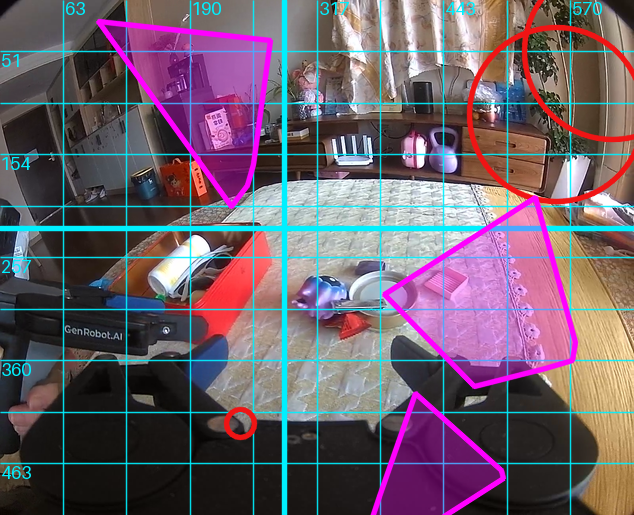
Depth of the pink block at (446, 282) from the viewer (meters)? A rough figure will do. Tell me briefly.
Close to 0.34 m.
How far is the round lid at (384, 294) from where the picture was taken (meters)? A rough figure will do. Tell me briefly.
Estimated at 0.32 m.
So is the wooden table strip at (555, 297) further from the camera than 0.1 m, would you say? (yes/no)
yes
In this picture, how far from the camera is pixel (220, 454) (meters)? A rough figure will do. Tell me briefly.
Somewhere near 0.05 m.
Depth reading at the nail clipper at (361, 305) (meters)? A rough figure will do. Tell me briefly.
Maybe 0.30 m.
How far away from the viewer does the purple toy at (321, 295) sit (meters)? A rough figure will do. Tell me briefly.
0.30 m from the camera.
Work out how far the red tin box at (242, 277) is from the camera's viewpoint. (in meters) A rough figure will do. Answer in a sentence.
It's 0.36 m away.
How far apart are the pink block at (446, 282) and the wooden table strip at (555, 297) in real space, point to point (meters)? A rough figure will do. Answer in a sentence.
That's roughly 0.16 m.
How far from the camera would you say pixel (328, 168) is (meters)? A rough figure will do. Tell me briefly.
Maybe 1.83 m.
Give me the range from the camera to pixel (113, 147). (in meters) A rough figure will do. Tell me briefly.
Looks like 2.73 m.
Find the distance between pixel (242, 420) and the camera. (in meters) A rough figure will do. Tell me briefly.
About 0.24 m from the camera.
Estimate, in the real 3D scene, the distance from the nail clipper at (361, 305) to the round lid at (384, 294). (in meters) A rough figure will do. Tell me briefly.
roughly 0.04 m
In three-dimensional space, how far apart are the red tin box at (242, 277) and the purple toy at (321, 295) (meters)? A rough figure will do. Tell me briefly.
Close to 0.12 m.
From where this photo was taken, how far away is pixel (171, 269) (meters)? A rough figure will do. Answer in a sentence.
The camera is 0.39 m from pixel (171, 269).
